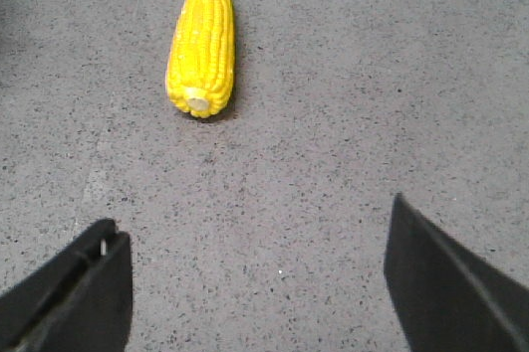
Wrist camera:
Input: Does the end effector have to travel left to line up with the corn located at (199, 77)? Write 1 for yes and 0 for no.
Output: 1
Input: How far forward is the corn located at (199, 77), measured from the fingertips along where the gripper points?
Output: ~0.245 metres
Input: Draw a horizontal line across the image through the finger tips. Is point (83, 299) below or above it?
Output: below
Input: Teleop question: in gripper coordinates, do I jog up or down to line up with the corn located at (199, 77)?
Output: down
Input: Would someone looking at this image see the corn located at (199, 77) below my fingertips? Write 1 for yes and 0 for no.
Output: 0
